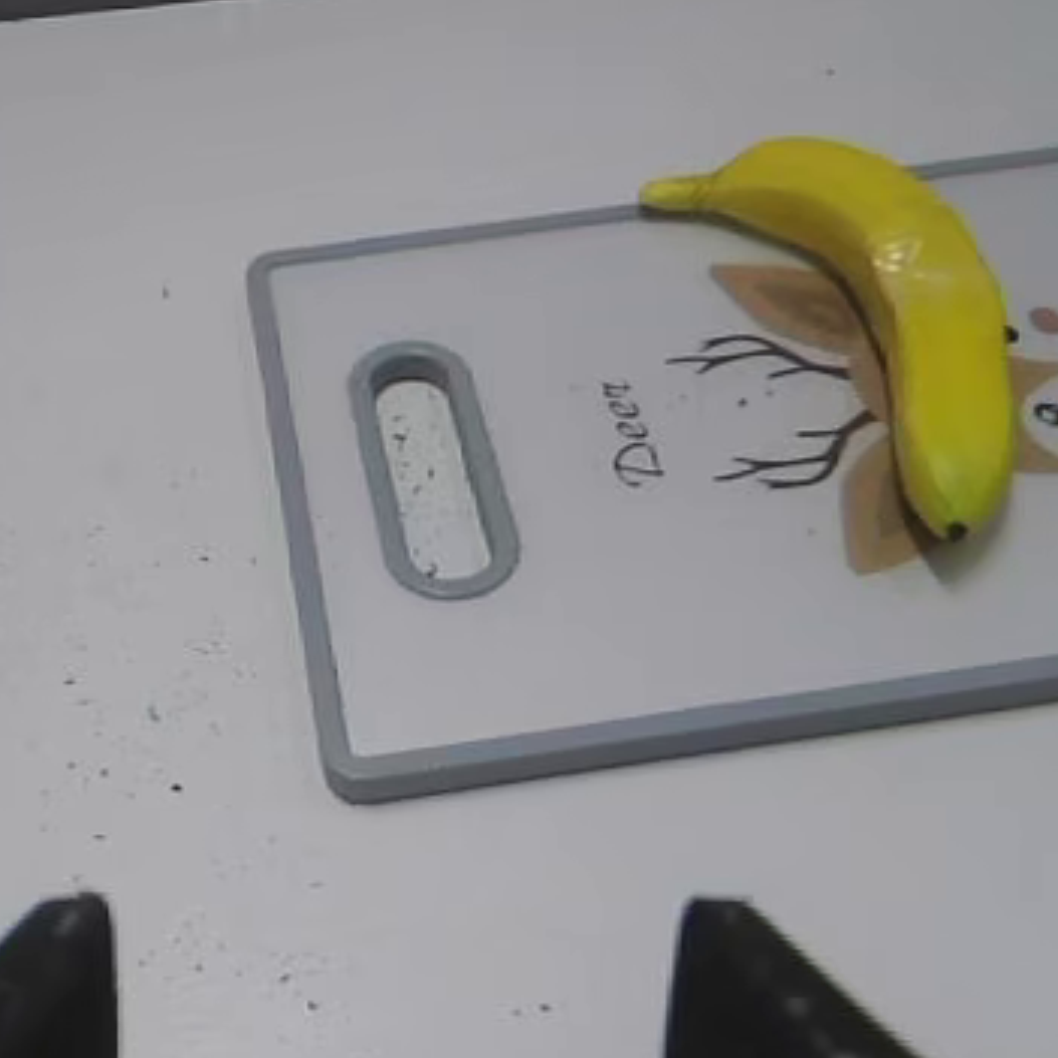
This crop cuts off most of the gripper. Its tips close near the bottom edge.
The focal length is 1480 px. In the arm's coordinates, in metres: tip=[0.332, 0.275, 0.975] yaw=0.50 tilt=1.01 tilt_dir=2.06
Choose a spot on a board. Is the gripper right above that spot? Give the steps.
Board: at (658, 733)
Spot straight below the gripper: below the image
Error right in the image ~ 0.080 m
Error up in the image ~ 0.171 m
Image right, in the arm's axes = (cos(yaw), sin(yaw)) = (cos(0.50), sin(0.50)) = (0.878, 0.479)
Image up, in the arm's axes = (-sin(yaw), cos(yaw)) = (-0.479, 0.878)
Move = error right * image right + error up * image up = 0.080 * (0.878, 0.479) + 0.171 * (-0.479, 0.878) = (-0.012, 0.188) m
Goal = tip + move = (0.332, 0.275) + (-0.012, 0.188) = (0.320, 0.463) m
Length of the move = sqrt((-0.012)**2 + 0.188**2) = 0.188 m
Lined up (within 0.02 m)? 0.188 >= 0.02, so no
